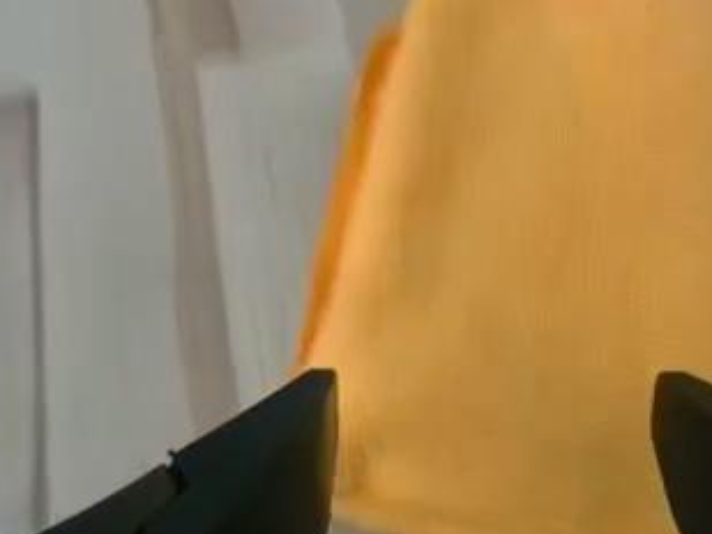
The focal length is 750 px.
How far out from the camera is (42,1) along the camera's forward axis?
0.23 m

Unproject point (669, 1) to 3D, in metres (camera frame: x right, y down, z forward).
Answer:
(0.076, -0.065, 0.174)

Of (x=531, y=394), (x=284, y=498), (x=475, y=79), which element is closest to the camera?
(x=284, y=498)

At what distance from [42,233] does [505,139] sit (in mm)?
116

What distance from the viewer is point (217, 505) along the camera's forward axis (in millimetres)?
67

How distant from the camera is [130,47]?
218mm

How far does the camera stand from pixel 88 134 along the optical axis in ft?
0.67

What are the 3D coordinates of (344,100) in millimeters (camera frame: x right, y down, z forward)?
(-3, -45, 204)

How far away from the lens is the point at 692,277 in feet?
0.48

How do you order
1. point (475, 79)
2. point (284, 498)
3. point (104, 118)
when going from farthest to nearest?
point (104, 118) > point (475, 79) > point (284, 498)

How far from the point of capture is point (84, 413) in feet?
0.57

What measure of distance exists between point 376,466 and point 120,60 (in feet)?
0.46

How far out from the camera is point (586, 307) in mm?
145

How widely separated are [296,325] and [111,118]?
0.262 ft

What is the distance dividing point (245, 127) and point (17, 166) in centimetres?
5.9

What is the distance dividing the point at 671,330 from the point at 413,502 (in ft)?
0.20

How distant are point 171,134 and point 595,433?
0.436 feet

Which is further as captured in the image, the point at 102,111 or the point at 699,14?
the point at 102,111

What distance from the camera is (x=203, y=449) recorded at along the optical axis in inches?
3.13

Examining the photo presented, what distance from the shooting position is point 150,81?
0.21 metres

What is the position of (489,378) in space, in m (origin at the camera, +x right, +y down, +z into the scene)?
(0.026, 0.021, 0.141)

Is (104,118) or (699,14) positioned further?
(104,118)
